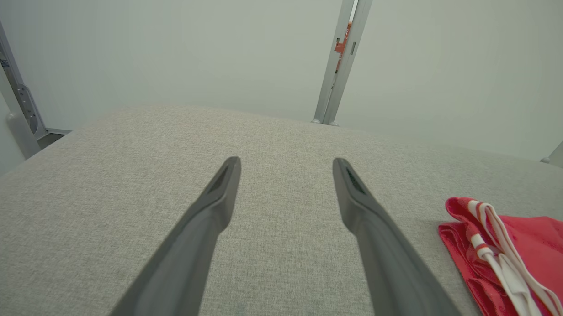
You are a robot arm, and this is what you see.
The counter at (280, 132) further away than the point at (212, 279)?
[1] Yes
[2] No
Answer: [1]
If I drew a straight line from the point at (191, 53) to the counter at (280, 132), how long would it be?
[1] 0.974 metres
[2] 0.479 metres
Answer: [2]
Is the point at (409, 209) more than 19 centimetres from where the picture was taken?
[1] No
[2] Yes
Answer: [2]
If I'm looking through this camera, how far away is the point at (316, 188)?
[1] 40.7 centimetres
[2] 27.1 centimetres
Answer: [2]
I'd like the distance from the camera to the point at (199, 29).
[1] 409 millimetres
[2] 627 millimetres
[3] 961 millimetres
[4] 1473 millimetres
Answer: [2]
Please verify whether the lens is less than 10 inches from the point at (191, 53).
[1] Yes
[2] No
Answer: [2]
